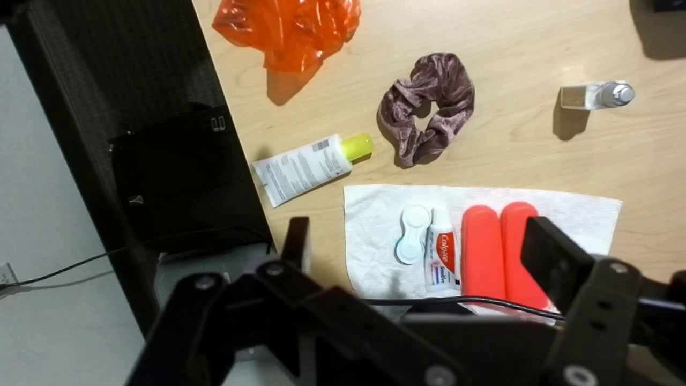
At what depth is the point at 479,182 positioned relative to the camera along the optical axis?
41.2cm

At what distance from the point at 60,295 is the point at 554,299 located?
3.932 ft

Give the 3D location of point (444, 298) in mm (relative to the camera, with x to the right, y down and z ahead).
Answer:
(108, 114, 429)

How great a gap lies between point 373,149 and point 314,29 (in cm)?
12.9

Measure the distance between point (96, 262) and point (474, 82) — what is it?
1.180 metres

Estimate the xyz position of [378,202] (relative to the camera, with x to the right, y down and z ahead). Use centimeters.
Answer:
(3.6, 0.9, 42.1)

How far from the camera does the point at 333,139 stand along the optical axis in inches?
15.30

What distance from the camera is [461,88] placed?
1.229 ft

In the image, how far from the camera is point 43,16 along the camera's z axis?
1.126m

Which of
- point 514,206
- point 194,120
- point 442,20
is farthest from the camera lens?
point 194,120

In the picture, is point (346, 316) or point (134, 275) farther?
point (134, 275)

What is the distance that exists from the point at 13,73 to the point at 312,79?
108.5cm

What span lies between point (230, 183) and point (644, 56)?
0.833 meters

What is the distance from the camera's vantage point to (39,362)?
2.966 feet

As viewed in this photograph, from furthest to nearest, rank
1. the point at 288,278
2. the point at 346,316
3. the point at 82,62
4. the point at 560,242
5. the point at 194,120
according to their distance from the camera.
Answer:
the point at 82,62 > the point at 194,120 > the point at 560,242 > the point at 288,278 > the point at 346,316

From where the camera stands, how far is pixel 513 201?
0.412m

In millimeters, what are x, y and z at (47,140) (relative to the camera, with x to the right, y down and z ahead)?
(-828, -150, 1093)

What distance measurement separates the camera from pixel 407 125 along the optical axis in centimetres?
37.8

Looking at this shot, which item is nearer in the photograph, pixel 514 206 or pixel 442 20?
pixel 442 20

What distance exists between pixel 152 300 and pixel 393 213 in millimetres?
1130

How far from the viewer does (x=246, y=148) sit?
42.0 centimetres

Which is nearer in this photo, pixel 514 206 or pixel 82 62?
pixel 514 206

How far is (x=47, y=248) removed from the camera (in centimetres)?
100.3
